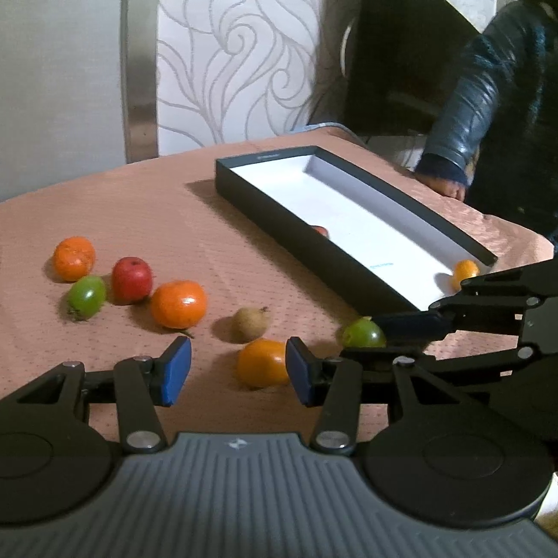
Q1. Give me the width of the orange fruit at (178, 303), please. Round it.
A1. I'd estimate 4cm.

Q2. Which of the tangerine at (262, 367) and the red apple at (131, 276) is at the front, depth-wise?
A2. The tangerine is closest.

Q3. I'd like the distance from the camera to the green fruit at (88, 293). Round it.
A3. Estimated at 22cm.

Q4. Guess how far the orange fruit at (178, 303) is from the lens. Round it.
A4. Its depth is about 21cm.

